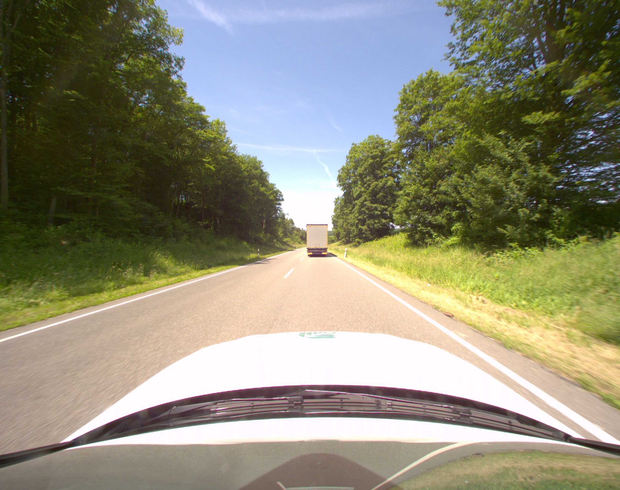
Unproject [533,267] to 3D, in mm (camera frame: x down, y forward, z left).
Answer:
(733, 7314, -6910)

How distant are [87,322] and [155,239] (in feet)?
60.5

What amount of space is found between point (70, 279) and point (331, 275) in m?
10.4

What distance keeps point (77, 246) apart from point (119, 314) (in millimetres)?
12695

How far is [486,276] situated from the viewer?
7896 mm

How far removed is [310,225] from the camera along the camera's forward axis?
2920 cm

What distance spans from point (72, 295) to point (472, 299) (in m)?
12.1

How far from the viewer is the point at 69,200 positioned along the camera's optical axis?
18.0 metres

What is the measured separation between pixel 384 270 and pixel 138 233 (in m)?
21.5

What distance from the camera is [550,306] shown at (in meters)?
4.82

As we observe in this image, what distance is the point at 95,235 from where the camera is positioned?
15.0m

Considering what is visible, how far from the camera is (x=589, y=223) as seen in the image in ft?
28.8

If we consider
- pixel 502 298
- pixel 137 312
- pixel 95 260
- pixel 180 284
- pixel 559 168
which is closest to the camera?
pixel 137 312

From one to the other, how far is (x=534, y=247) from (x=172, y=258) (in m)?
19.9

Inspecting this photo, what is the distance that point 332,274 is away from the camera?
11819mm

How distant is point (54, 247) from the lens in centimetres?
1226

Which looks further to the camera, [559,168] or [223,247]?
[223,247]

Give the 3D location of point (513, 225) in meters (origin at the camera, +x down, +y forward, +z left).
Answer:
(-0.75, 9.91, -8.51)

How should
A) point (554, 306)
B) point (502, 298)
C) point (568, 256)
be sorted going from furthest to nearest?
point (568, 256)
point (502, 298)
point (554, 306)

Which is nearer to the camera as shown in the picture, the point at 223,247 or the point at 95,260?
the point at 95,260

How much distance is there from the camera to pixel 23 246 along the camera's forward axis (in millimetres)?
9845

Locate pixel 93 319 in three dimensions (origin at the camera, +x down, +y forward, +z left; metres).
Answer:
(1.61, 5.02, 4.79)

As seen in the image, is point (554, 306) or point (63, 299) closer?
point (554, 306)
